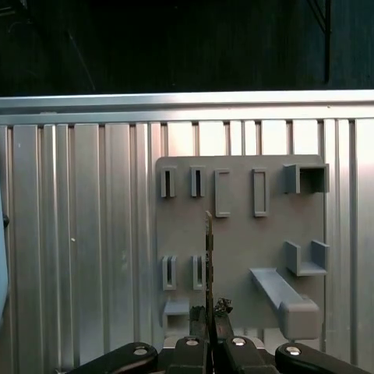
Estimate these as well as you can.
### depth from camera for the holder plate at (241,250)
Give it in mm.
382 millimeters.

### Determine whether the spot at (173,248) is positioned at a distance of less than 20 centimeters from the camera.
No.

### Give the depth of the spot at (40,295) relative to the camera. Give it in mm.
391 millimeters.

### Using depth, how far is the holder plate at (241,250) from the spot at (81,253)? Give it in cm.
20 centimeters.

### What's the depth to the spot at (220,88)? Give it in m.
1.22 meters.

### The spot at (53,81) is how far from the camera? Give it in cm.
123 centimeters.

